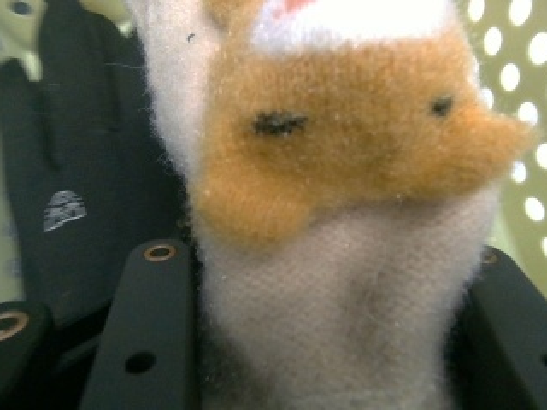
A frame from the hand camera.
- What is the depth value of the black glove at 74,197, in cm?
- roughly 13.4 cm
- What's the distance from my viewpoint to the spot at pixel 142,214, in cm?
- roughly 12.3 cm
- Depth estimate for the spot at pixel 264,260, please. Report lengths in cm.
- roughly 6.1 cm
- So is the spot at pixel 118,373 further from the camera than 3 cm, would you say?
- yes
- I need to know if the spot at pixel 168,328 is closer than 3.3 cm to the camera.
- no
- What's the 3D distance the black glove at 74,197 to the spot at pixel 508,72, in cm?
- roughly 15.8 cm
